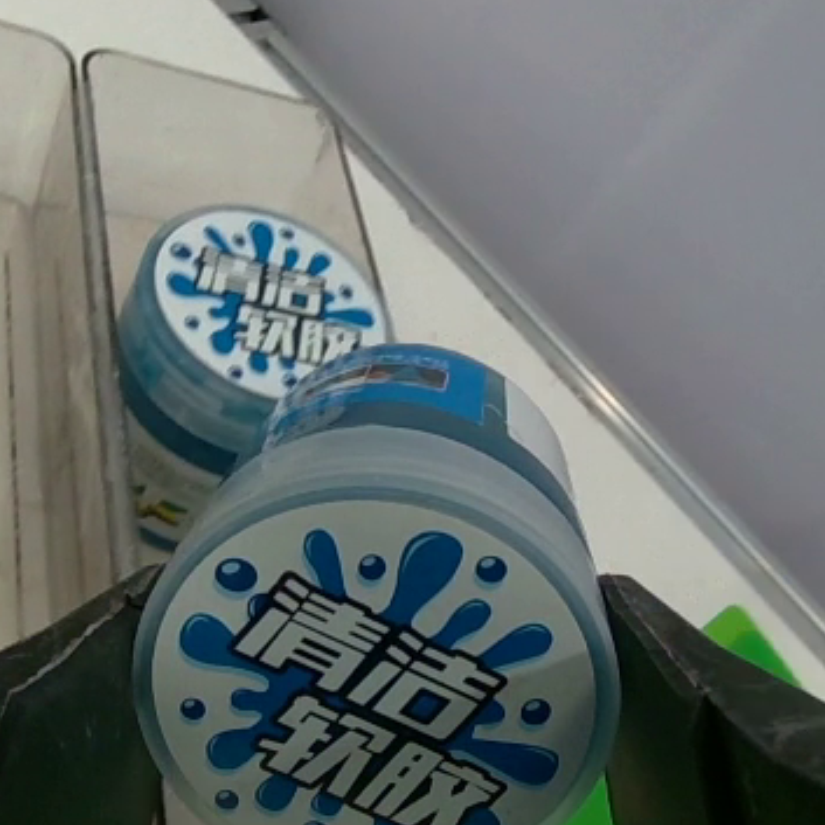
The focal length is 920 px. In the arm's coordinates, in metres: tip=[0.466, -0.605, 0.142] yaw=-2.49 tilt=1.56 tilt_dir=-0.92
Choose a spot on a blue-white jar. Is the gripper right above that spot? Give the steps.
Blue-white jar: pixel (372, 625)
Spot straight below the gripper: (386, 593)
Offset right in the picture ≈ -0.014 m
Offset up in the picture ≈ -0.023 m
Picture right, in the arm's axes = (cos(yaw), sin(yaw)) = (cos(-2.49), sin(-2.49)) = (-0.795, -0.606)
Picture up, in the arm's axes = (-sin(yaw), cos(yaw)) = (0.606, -0.795)
Move = offset right × picture right + offset up × picture up = -0.014 × (-0.795, -0.606) + (-0.023) × (0.606, -0.795) = (-0.003, 0.027) m
Goal = tip + move = (0.466, -0.605) + (-0.003, 0.027) = (0.463, -0.578) m
Length of the move = √((-0.003)² + 0.027²) = 0.027 m
Lined up (within 0.02 m)? 0.027 ≥ 0.02, so no
